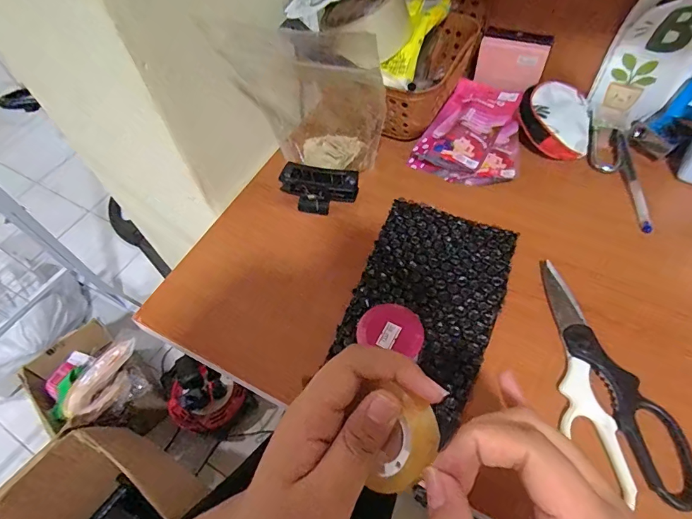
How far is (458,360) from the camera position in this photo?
346 millimetres

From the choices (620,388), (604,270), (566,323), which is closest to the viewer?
(620,388)

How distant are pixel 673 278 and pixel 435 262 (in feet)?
0.703

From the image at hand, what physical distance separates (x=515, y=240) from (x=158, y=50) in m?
0.357

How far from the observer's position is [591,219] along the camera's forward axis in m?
0.421

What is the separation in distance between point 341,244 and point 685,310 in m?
0.312

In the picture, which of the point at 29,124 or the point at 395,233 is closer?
the point at 395,233

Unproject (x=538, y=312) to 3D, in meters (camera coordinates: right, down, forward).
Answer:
(0.168, 0.047, 0.363)

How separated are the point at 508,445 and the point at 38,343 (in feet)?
3.834

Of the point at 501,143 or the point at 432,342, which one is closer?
the point at 432,342

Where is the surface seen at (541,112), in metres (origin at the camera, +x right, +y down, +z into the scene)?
(0.210, -0.158, 0.447)

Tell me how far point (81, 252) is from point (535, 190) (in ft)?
4.620

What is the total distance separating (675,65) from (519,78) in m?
0.150

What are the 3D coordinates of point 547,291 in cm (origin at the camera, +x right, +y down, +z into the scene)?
(18.0, 2.9, 37.2)

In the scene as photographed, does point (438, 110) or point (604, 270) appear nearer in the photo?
point (604, 270)

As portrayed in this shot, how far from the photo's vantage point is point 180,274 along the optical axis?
41.5cm

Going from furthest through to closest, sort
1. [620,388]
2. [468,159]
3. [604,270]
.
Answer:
[468,159] > [604,270] > [620,388]

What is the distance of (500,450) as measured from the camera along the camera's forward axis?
0.167 metres

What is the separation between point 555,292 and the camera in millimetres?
370

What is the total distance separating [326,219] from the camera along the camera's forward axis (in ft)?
1.459

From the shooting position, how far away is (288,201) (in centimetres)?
45.7

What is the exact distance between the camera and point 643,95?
18.27 inches

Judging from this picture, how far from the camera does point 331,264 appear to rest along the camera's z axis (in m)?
0.412
